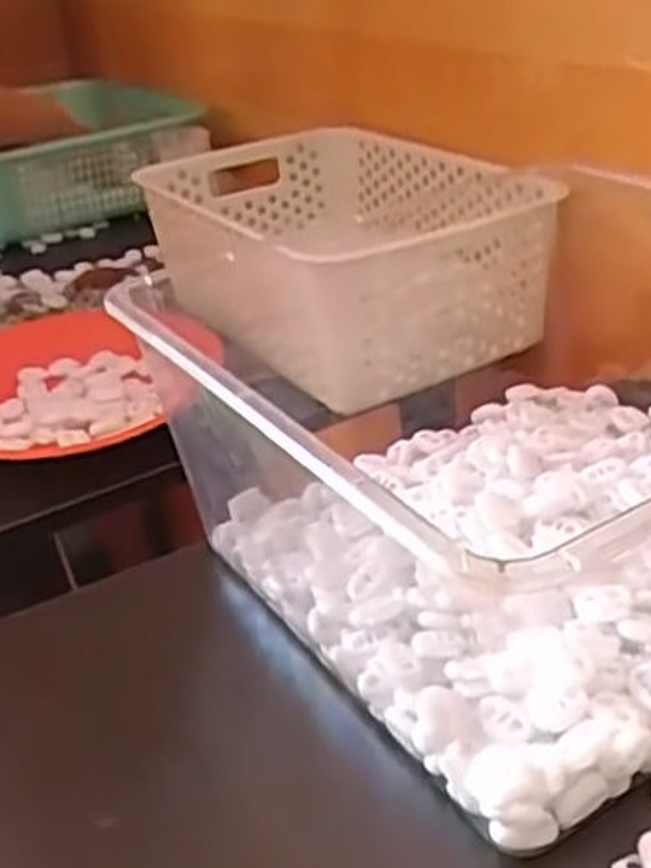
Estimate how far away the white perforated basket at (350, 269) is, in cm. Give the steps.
Edges: (140, 187), (565, 187)
Real size ≈ 32.1 cm
Apparent size = 565 - 140 = 425 px
Focal length ≈ 1000 px
Depth = focal length × real size / apparent size = 1000 × 32.1 / 425 = 75.5 cm
